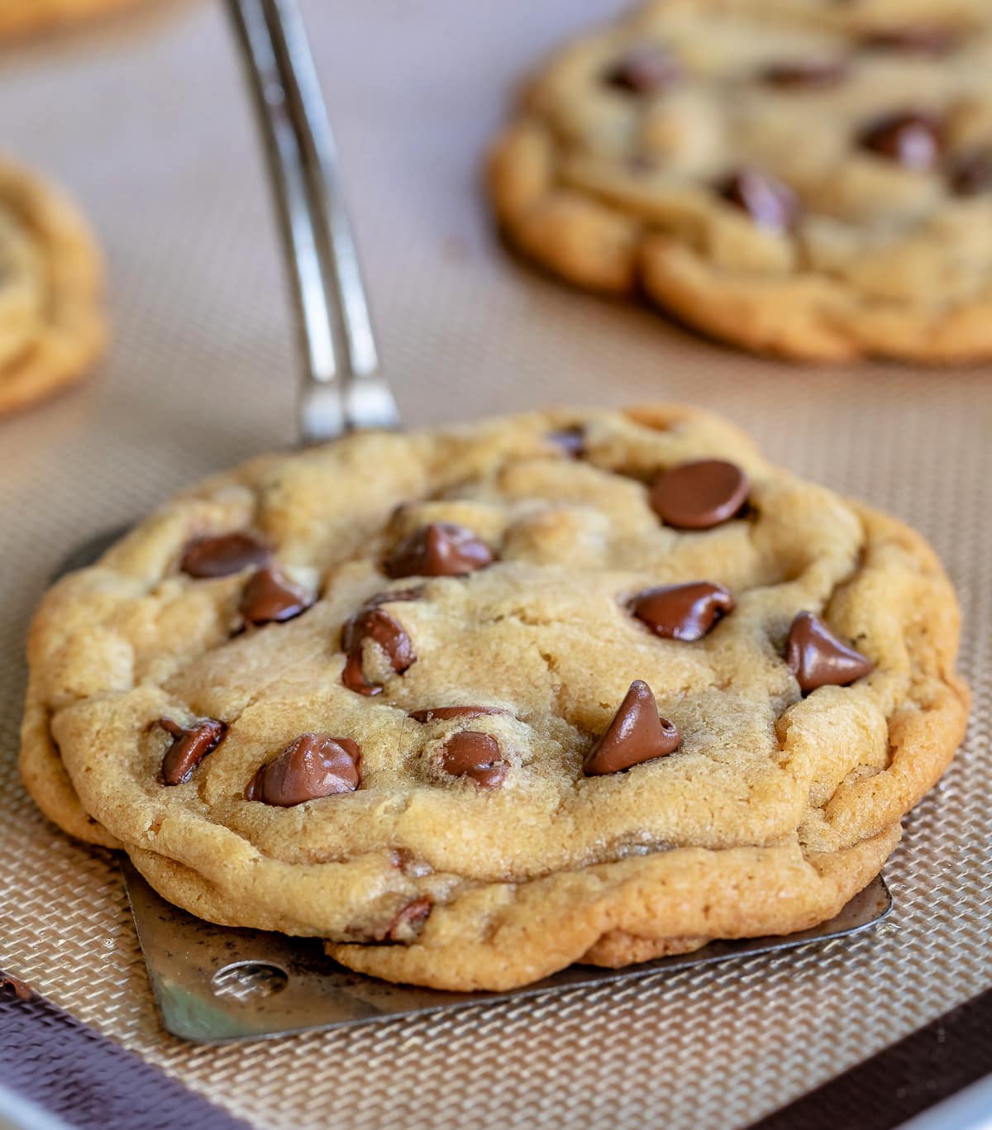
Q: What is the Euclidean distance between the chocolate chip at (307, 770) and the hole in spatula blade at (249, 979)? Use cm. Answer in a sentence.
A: It comes to 2.2 cm.
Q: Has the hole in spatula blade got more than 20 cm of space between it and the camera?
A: yes
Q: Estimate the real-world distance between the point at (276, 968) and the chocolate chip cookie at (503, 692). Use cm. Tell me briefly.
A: About 3.9 cm.
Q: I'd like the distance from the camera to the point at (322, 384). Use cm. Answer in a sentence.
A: The depth is 31.6 cm.
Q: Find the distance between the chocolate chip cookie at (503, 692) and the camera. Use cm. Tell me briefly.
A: Roughly 25.4 cm.
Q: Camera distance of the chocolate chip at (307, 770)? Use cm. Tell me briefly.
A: Depth: 24.2 cm.
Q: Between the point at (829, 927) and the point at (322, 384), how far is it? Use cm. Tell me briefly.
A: 11.4 cm
